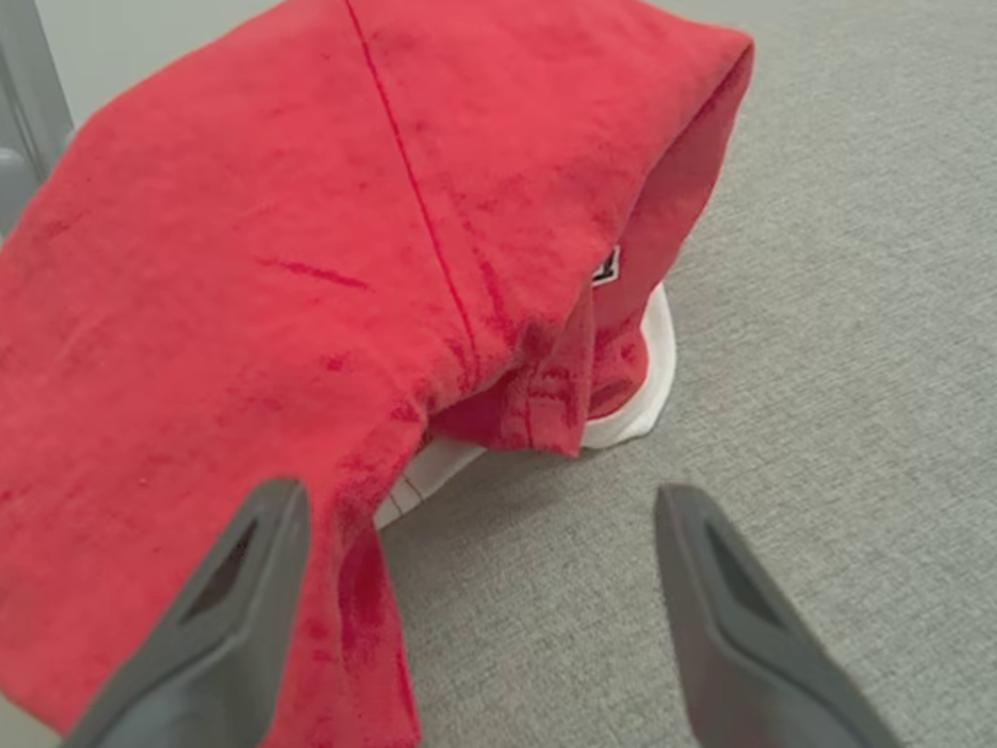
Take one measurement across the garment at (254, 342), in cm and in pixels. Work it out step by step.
True size: about 12.8 cm
Opposite edges: (0, 251), (570, 455)
Size in the image = sqrt((570 - 0)^2 + (455 - 251)^2) = 605 px
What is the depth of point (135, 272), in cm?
16.1
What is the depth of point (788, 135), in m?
0.31
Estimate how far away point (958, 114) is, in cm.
31.7
